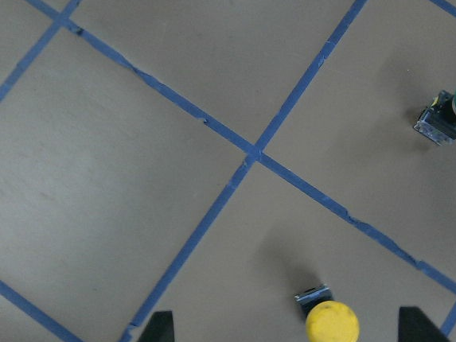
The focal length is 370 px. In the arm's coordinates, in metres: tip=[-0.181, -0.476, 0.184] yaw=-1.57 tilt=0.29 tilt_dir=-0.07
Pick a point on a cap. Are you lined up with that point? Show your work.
Cap: pixel (331, 321)
Where the gripper would land: (266, 281)
Error right in the picture ≈ 0.045 m
Error up in the picture ≈ -0.024 m
Picture right, in the arm's axes = (cos(yaw), sin(yaw)) = (cos(-1.57), sin(-1.57)) = (0.001, -1.000)
Picture up, in the arm's axes = (-sin(yaw), cos(yaw)) = (1.000, 0.001)
Move = error right × picture right + error up × picture up = 0.045 × (0.001, -1.000) + (-0.024) × (1.000, 0.001) = (-0.024, -0.045) m
Goal = tip + move = (-0.181, -0.476) + (-0.024, -0.045) = (-0.205, -0.521) m
Distance to move = √((-0.024)² + (-0.045)²) = 0.051 m
Lined up (within 0.02 m)? 0.051 ≥ 0.02, so no
